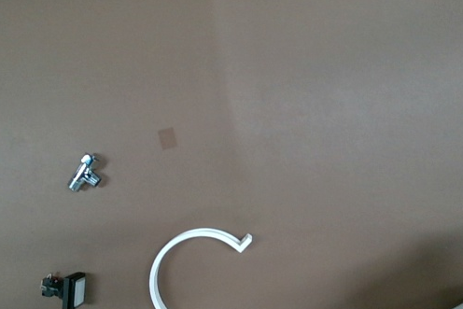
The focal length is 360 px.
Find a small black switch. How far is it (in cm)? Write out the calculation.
Position in the image: (71, 291)
Edge pixels: (41, 291), (85, 291)
Apparent size = 85 - 41 = 44 px
Actual size ≈ 6.7 cm
Depth = focal length × actual size / apparent size = 360 × 6.7 / 44 = 54.8 cm
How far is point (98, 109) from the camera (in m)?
0.54
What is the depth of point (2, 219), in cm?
55.6
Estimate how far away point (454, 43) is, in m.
0.53
